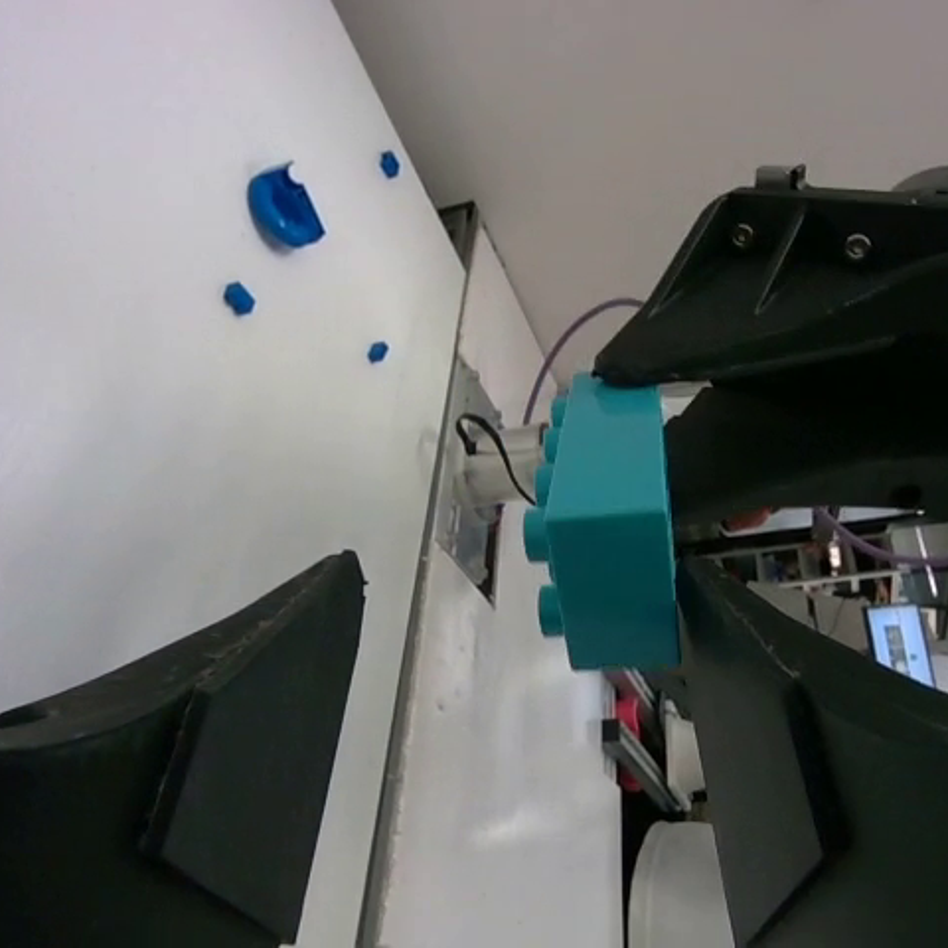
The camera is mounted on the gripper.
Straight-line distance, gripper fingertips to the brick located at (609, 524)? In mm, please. 33 mm
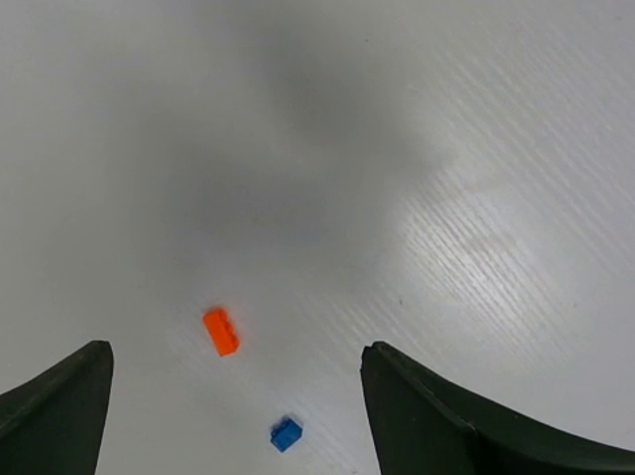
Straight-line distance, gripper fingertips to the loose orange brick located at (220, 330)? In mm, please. 134 mm
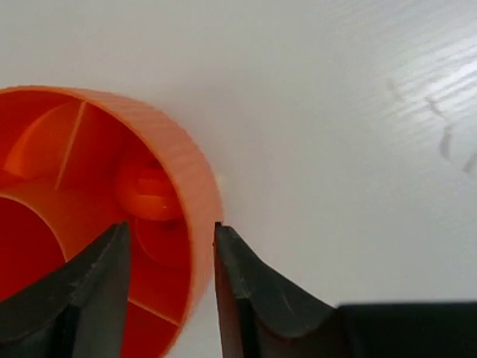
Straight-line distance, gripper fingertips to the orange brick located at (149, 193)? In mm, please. 75 mm
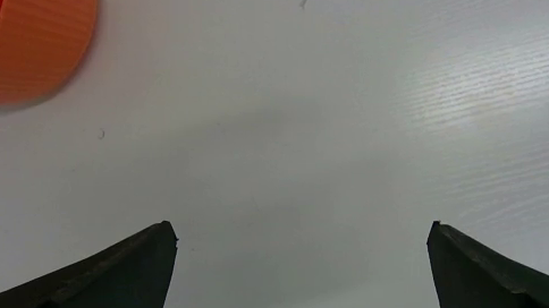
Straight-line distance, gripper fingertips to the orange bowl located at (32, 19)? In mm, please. 197 mm
